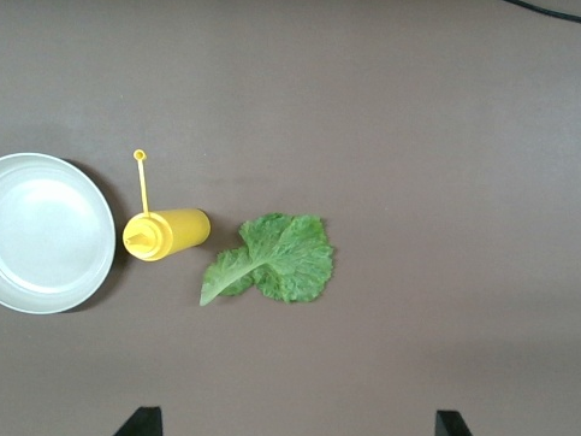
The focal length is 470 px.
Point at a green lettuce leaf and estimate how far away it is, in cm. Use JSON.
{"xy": [286, 255], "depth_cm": 57.0}
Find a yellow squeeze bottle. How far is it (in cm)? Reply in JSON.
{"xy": [155, 234], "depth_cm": 43.6}
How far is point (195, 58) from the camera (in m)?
0.562
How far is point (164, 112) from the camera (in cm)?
57.0
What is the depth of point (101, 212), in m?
0.570
